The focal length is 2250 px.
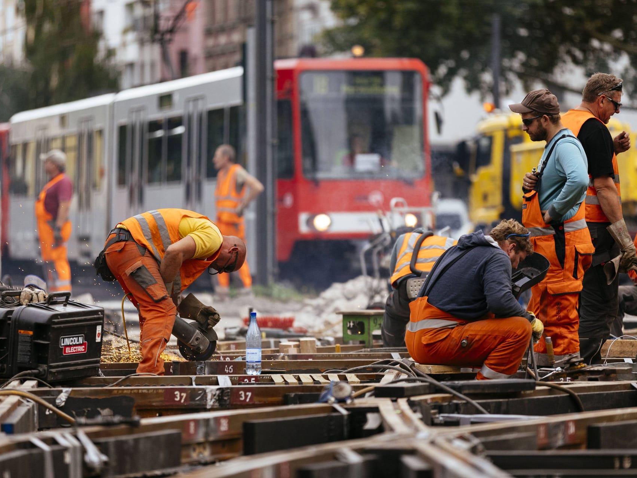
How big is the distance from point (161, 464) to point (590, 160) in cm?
710

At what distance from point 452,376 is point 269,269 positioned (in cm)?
2201

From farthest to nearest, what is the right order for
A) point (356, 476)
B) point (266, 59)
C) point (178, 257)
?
point (266, 59)
point (178, 257)
point (356, 476)

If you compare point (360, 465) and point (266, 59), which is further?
point (266, 59)

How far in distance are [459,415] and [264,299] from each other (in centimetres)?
2338

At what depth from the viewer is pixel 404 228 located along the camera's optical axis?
2386cm

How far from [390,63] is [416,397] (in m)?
25.9

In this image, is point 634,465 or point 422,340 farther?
point 422,340

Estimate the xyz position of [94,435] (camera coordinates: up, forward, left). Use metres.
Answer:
(-0.82, 9.33, 0.93)

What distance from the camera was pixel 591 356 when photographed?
16137 mm

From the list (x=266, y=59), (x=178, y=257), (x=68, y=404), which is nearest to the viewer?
(x=68, y=404)

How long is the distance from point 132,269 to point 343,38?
5844cm

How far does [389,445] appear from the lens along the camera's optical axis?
8257mm

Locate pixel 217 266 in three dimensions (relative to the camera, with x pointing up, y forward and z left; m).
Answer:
(-0.19, 15.74, 0.71)

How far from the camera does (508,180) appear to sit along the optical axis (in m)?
42.4

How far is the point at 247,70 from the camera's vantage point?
3706 cm

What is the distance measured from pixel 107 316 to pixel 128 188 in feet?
71.0

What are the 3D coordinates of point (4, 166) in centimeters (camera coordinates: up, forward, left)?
(181, 5595, 782)

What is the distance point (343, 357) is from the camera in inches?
676

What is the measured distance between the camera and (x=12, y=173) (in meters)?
55.0

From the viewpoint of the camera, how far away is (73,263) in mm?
45729

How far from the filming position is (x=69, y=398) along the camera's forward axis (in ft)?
39.4
